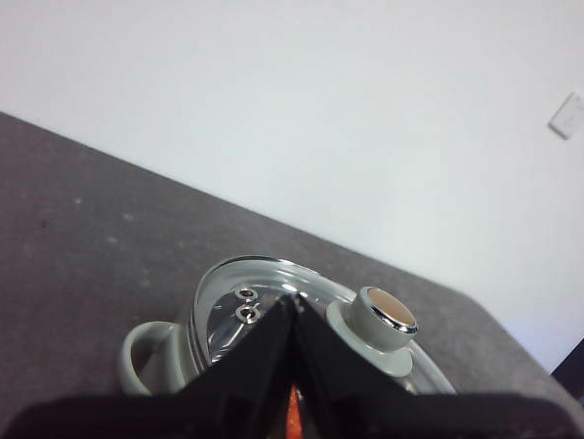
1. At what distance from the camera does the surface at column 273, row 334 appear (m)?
0.10
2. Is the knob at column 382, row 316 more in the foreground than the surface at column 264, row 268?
Yes
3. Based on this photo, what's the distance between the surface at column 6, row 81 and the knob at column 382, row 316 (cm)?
67
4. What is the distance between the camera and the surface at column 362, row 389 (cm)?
8
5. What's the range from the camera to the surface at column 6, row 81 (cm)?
67
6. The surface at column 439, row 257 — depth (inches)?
44
